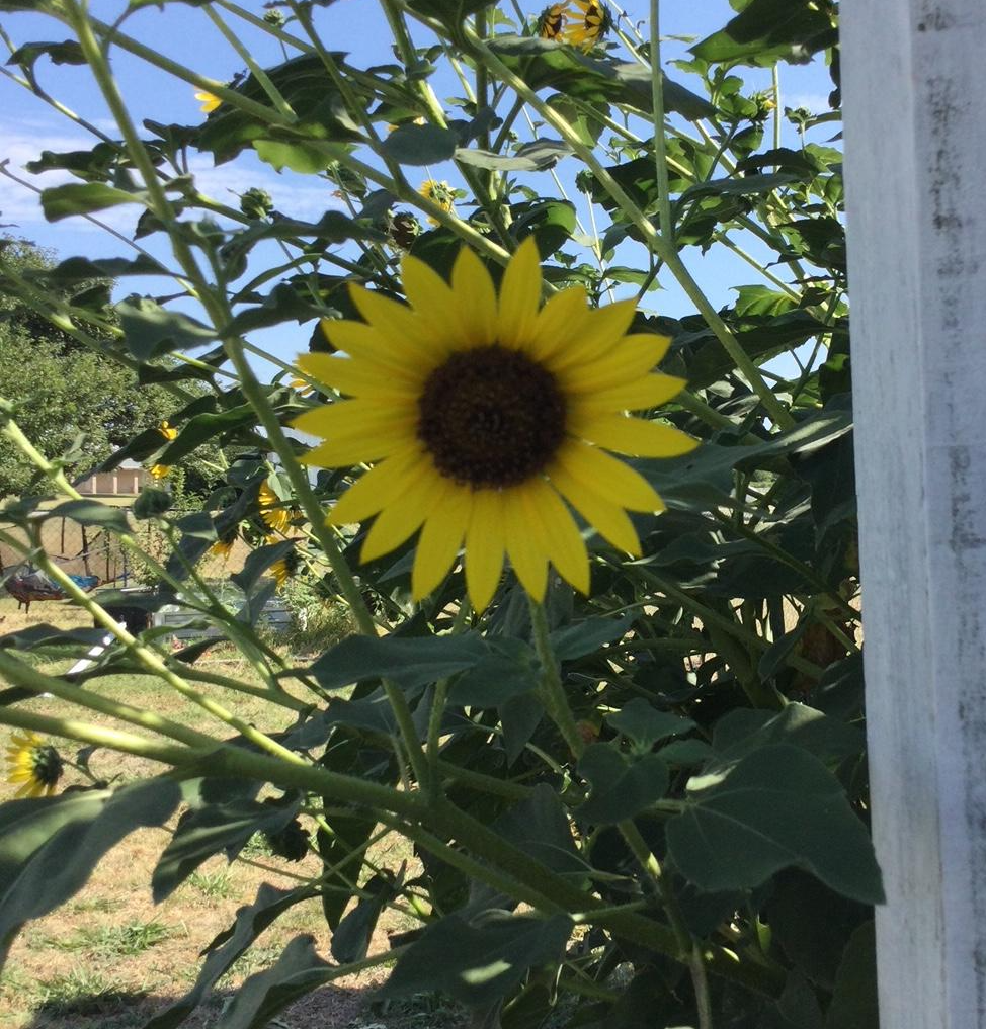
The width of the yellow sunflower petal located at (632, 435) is 0.4 inches.
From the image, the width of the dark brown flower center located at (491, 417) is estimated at 1.5 inches.
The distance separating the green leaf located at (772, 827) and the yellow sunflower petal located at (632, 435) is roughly 4.3 inches.
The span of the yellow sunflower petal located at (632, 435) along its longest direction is 1.3 inches.
